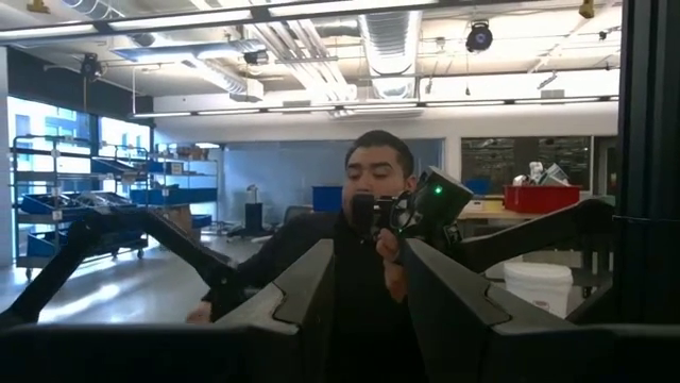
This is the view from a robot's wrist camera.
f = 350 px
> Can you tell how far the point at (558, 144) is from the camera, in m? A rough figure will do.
4.88 meters
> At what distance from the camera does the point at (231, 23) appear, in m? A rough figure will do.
2.29 meters
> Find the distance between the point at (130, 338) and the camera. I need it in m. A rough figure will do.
0.03 meters
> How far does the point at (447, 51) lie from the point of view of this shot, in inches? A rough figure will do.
160 inches
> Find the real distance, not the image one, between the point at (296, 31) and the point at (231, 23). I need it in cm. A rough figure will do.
106 centimeters
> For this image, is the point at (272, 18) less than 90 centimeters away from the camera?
no
